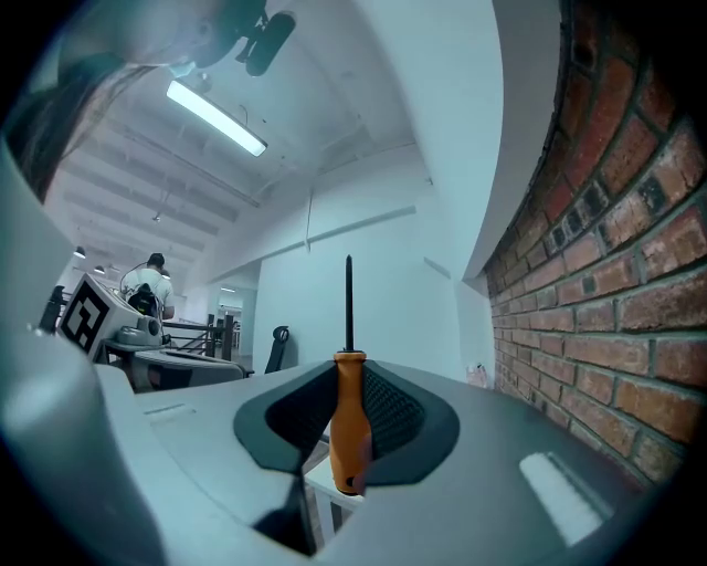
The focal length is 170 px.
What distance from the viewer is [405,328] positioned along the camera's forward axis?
1.170 meters

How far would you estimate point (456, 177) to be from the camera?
0.493m

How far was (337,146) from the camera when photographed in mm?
1876

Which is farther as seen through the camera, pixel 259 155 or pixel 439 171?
pixel 259 155

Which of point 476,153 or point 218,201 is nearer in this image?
point 476,153

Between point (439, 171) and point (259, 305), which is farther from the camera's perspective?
point (259, 305)

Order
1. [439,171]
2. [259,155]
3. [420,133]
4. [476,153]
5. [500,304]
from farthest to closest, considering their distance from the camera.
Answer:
[259,155] → [420,133] → [439,171] → [500,304] → [476,153]

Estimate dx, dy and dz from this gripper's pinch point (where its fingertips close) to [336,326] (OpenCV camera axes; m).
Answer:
(-0.142, 0.380, 1.366)

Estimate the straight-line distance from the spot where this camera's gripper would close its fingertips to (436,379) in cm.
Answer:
6.1

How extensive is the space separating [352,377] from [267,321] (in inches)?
89.12

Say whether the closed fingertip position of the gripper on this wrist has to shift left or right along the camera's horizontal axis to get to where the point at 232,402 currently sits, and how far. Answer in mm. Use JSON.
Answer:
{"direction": "left", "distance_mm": 40}

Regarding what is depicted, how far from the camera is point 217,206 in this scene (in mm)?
2978

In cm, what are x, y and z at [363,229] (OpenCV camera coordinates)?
(11.1, -49.1, 159.8)

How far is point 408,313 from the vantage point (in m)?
1.193

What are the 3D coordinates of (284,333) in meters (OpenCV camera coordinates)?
(-0.728, 0.579, 1.653)

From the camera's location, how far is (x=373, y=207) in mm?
1550

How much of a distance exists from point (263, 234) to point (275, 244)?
525 millimetres

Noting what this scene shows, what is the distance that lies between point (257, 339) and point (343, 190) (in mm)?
2242

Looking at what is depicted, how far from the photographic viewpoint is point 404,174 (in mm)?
1479

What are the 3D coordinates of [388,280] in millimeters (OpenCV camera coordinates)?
(291, 9, 1342)

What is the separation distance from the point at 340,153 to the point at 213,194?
2.867m

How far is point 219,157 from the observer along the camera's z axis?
1847 mm

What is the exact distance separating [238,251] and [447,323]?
3.618 meters

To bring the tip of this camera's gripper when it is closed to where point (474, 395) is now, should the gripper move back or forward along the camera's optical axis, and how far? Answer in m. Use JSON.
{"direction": "back", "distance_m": 0.049}

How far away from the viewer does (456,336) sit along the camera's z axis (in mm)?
976

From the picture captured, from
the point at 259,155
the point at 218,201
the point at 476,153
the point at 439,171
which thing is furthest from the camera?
the point at 218,201

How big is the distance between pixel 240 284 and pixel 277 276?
2.663 metres
